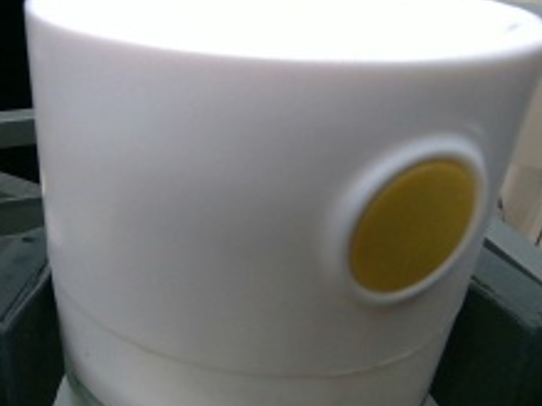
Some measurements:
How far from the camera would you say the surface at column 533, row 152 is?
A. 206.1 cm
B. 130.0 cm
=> A
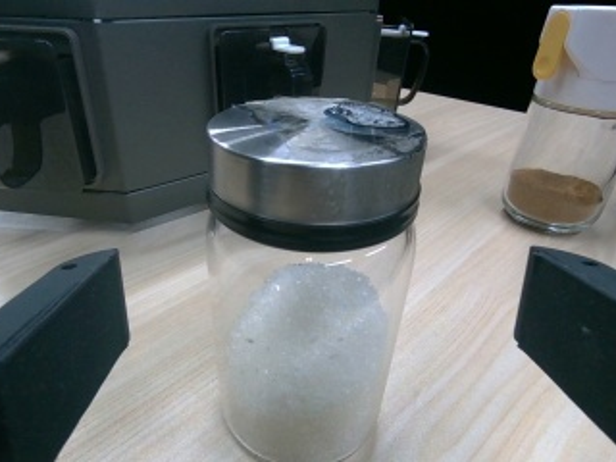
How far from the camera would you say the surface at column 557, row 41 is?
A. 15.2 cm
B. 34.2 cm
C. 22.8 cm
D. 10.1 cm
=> C
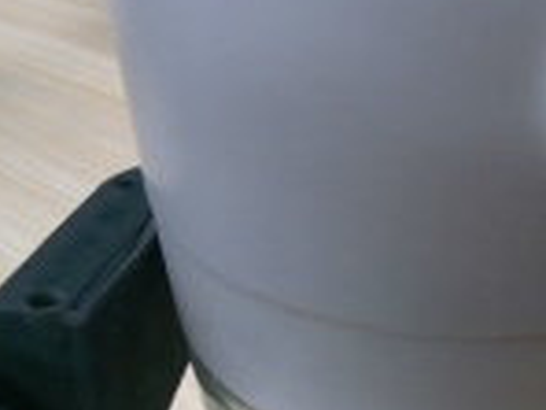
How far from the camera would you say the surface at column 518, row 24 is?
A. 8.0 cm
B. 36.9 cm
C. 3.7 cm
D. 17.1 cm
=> C
